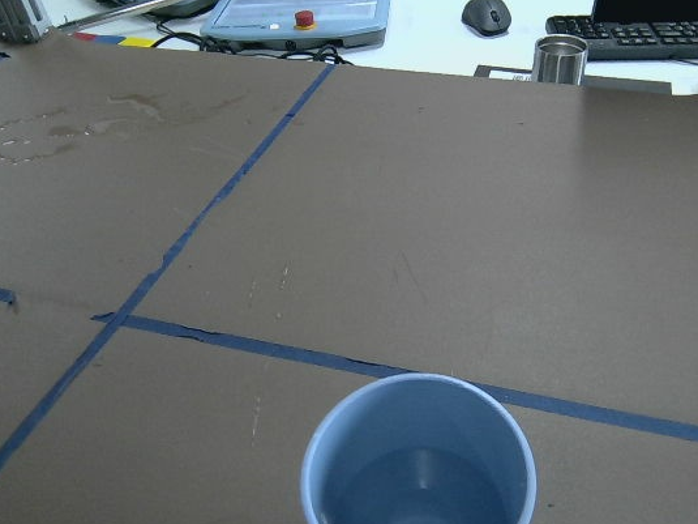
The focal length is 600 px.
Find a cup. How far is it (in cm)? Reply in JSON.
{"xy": [418, 471], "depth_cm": 26.7}
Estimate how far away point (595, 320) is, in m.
0.388
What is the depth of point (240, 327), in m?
0.392
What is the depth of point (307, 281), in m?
0.423
